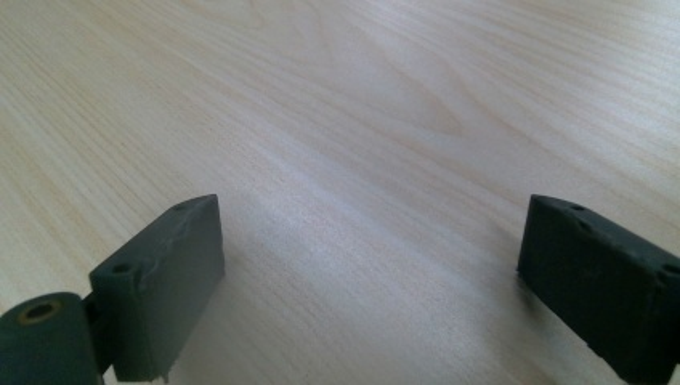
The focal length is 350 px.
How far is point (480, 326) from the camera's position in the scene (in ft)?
0.319

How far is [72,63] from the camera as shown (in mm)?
146

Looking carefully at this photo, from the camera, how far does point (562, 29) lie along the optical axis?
155 millimetres

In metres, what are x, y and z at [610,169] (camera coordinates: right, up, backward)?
(0.094, 0.008, -0.121)

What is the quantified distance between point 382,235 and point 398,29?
0.100 meters

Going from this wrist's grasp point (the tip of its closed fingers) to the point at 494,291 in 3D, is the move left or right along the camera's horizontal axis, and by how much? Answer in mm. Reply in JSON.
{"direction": "right", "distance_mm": 37}

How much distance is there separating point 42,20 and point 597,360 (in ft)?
0.812

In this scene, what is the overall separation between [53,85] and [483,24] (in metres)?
0.184

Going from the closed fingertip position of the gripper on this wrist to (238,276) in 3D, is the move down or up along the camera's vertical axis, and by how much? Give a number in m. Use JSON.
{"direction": "down", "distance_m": 0.018}

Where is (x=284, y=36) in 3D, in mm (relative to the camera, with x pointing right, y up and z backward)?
(-24, 70, -155)

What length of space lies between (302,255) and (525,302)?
6.6 cm

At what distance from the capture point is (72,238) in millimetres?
108

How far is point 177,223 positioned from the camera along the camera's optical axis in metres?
0.072

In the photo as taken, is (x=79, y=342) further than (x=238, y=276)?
No

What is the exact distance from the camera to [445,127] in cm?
13.0

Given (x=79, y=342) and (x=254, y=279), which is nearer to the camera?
(x=79, y=342)

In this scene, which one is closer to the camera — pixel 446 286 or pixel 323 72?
pixel 446 286

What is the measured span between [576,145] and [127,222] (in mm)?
157

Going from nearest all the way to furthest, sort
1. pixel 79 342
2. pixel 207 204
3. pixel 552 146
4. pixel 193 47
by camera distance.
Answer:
pixel 79 342 < pixel 207 204 < pixel 552 146 < pixel 193 47

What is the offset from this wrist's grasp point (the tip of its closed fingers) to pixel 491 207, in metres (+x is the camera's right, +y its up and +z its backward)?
(0.041, 0.001, -0.002)

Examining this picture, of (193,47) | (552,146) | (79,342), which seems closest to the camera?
(79,342)

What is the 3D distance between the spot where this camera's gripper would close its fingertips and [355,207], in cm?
0.5

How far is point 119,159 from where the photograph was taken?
0.122 metres

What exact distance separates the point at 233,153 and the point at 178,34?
7.2 centimetres

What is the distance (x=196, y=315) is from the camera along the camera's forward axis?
76mm

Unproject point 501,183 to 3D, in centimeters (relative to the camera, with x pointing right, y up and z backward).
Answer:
(5.5, 0.3, -11.9)

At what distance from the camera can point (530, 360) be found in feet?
0.305
